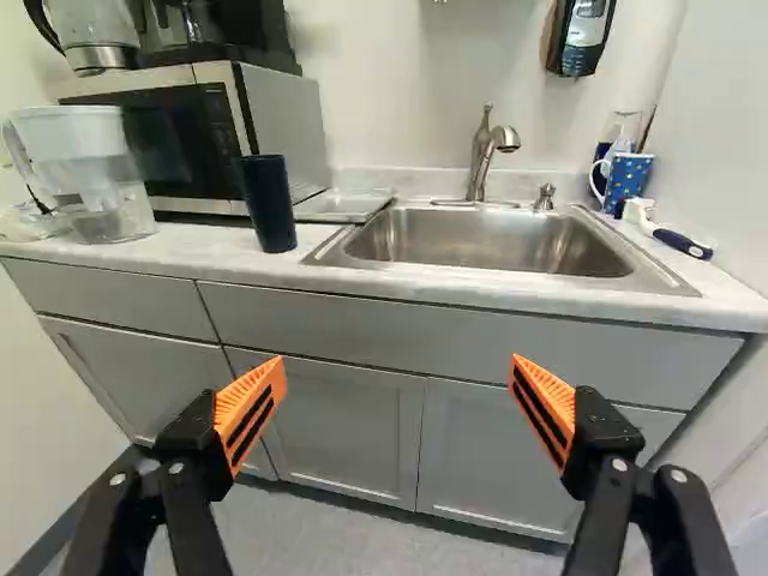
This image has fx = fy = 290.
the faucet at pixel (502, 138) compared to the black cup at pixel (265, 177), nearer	black cup
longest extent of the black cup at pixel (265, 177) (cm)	16.8
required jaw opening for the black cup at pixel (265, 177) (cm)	7.7
